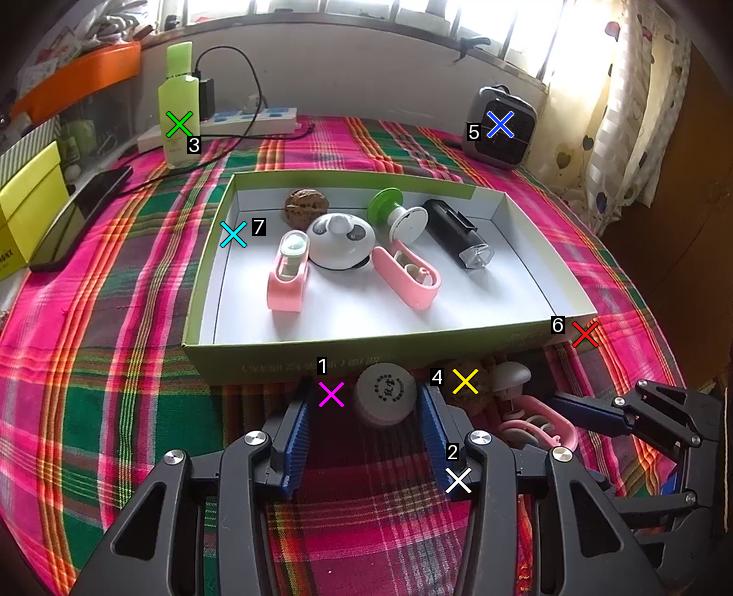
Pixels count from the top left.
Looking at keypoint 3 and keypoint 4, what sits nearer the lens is keypoint 4.
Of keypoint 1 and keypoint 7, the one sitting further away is keypoint 7.
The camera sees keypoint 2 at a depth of six centimetres.
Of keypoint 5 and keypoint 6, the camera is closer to keypoint 6.
